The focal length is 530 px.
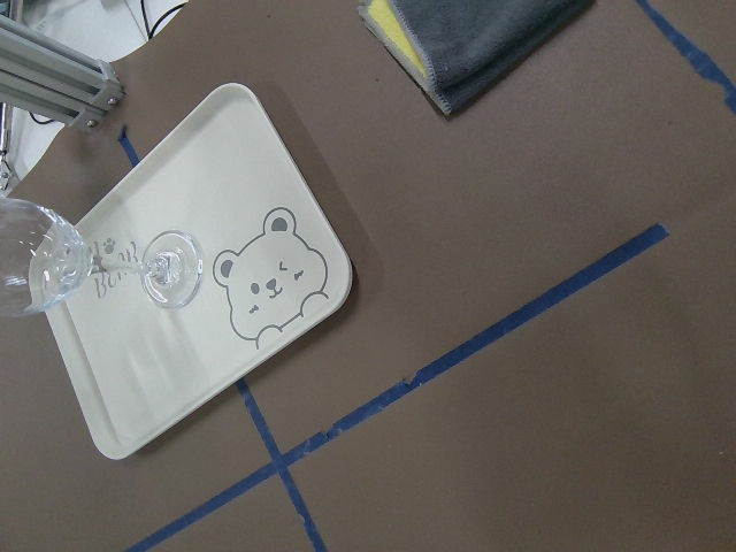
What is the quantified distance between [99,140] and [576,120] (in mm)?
443

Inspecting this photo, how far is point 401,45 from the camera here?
0.389 meters

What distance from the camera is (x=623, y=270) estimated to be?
328 mm

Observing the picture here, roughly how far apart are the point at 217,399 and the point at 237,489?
75mm

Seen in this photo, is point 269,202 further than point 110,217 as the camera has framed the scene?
No

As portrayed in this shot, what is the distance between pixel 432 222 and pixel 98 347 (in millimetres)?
351

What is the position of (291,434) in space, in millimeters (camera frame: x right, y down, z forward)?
(-61, 126, 419)

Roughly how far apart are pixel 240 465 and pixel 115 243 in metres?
0.244

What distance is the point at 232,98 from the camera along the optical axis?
0.457 metres

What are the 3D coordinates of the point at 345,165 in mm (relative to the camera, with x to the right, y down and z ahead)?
(-19, -85, 413)

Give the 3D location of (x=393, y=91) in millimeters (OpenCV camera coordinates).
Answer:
(18, -138, 400)

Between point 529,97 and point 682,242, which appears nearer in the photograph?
point 682,242

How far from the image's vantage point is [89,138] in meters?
0.534

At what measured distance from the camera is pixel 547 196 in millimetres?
349

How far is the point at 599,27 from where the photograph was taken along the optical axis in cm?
34.2

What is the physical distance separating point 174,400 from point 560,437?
32.2cm

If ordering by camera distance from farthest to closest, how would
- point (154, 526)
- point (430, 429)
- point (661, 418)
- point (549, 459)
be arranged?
point (154, 526)
point (430, 429)
point (549, 459)
point (661, 418)

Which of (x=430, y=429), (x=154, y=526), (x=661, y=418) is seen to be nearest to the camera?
(x=661, y=418)

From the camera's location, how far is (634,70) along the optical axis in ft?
1.089

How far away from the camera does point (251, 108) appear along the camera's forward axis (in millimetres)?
451

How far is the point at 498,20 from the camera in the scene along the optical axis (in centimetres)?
35.5

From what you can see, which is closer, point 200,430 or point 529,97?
point 529,97

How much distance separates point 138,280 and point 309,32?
26.9cm
